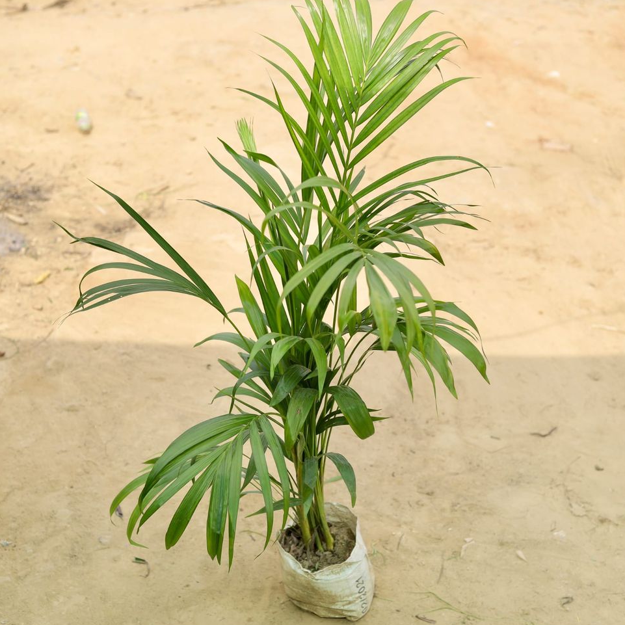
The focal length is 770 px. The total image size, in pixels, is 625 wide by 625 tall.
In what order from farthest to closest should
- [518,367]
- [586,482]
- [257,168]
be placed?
[518,367]
[586,482]
[257,168]

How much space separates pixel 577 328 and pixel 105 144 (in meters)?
3.11

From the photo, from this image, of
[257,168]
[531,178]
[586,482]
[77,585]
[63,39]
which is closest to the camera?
[257,168]

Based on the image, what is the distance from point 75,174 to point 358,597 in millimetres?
3339

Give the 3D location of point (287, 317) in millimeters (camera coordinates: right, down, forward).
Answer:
(-63, 11, 1951)

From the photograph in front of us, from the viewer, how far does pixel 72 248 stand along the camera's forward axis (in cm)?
415

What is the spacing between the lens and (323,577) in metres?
2.19

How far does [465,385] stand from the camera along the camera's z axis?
3474mm

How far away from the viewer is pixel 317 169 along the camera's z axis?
6.20 ft

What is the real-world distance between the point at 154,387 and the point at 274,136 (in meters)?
2.32

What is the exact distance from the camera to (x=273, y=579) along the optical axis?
8.23 feet

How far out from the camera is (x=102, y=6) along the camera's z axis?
6953 millimetres

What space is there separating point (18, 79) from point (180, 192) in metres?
1.94

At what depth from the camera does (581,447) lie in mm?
3175

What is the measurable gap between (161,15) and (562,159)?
3769 mm

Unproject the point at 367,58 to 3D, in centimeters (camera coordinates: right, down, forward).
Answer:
(13, -63, 190)

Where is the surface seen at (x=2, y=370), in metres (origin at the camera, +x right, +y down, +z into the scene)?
(-1.36, 0.25, 3.37)

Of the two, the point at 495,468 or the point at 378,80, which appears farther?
the point at 495,468

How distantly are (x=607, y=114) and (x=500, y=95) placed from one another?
75 cm

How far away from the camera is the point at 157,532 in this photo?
2.70 metres

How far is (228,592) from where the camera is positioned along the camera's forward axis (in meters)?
2.47

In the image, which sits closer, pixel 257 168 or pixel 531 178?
pixel 257 168

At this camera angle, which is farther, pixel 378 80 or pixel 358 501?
pixel 358 501
